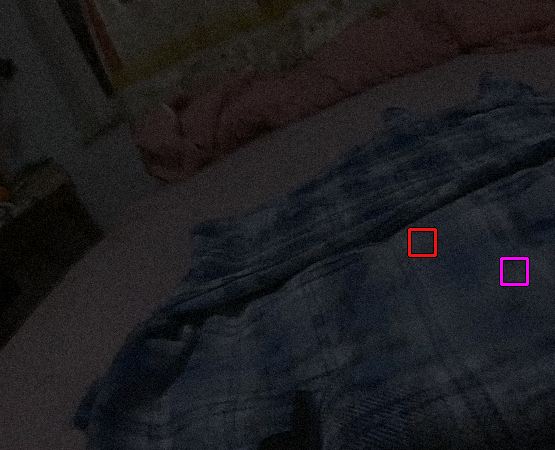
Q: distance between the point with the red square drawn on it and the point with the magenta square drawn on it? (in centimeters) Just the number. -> 4.2
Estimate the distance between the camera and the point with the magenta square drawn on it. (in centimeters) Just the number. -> 12.4
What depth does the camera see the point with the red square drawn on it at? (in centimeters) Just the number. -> 15.6
